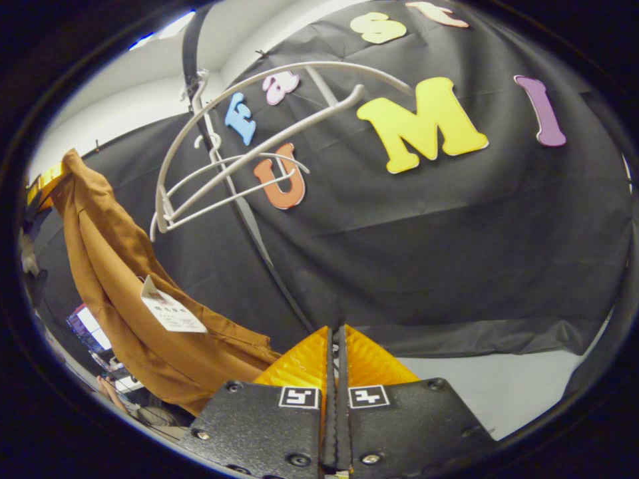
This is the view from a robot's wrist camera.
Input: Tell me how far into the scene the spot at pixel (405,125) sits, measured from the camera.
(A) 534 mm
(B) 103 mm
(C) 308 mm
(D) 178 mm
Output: A
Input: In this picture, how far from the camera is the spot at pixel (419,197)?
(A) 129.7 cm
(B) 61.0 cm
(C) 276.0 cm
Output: B
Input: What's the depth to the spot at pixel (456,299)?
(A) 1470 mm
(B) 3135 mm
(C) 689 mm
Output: C
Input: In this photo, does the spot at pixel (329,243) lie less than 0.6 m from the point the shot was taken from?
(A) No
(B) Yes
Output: A
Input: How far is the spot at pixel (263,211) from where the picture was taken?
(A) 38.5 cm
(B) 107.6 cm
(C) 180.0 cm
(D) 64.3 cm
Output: B
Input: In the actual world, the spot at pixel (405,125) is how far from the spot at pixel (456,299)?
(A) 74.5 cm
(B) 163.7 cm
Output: A
